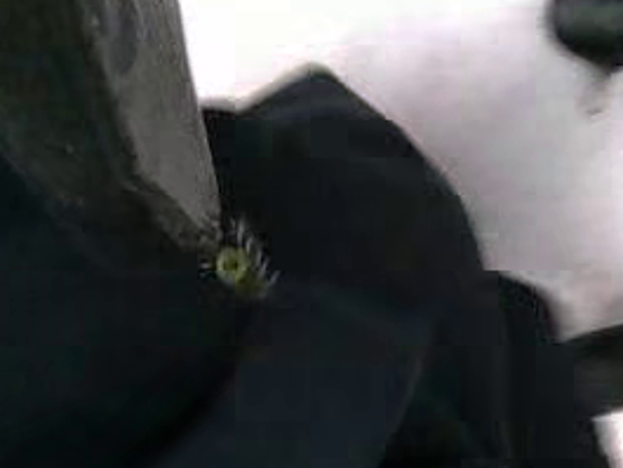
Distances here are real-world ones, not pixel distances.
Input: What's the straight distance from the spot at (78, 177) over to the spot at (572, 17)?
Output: 24.4 inches
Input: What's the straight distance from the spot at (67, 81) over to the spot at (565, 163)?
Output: 25.6 inches
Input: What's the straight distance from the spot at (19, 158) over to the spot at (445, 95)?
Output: 24.8 inches
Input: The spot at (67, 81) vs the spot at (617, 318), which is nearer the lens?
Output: the spot at (67, 81)
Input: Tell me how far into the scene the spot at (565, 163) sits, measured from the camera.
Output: 26.9 inches
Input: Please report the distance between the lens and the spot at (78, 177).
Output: 3.0 inches
